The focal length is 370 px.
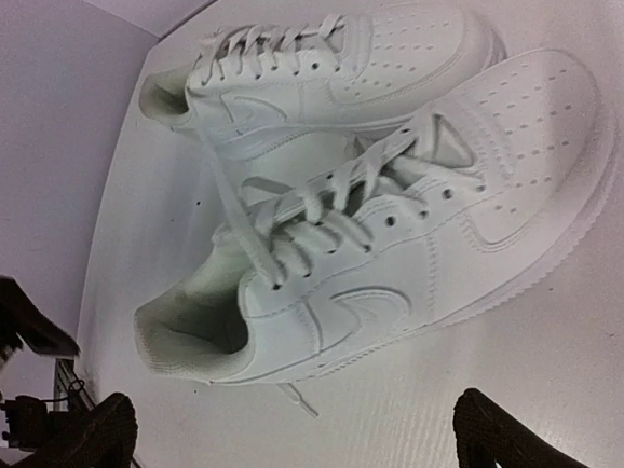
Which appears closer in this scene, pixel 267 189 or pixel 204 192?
pixel 267 189

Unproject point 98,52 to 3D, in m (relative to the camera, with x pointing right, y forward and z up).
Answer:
(-0.461, 0.650, 0.397)

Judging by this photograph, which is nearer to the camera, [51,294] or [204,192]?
[204,192]

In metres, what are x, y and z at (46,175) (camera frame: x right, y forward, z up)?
(-0.521, 0.597, 0.115)

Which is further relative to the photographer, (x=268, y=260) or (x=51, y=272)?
(x=51, y=272)

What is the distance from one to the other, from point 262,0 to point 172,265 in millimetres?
357

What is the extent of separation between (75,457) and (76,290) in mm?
736

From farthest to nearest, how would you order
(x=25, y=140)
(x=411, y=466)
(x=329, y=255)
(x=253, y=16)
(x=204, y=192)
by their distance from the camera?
(x=25, y=140) → (x=253, y=16) → (x=204, y=192) → (x=411, y=466) → (x=329, y=255)

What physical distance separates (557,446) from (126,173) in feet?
2.206

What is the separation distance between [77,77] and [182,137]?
0.408 metres

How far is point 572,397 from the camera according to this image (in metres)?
0.143

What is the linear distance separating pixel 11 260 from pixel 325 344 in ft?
2.276

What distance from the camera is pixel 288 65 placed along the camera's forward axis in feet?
0.689

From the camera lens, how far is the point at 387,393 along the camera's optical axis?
0.212 m

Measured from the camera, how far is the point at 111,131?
2.280ft

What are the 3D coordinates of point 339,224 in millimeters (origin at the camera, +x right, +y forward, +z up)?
(11, 152, 4)

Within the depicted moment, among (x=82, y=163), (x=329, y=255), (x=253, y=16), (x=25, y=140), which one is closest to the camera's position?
(x=329, y=255)

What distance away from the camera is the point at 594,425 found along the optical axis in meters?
0.131

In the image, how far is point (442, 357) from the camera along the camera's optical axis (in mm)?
196

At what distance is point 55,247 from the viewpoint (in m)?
0.618

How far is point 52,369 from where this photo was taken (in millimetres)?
618

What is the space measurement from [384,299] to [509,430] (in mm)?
93

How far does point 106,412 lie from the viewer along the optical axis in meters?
0.078
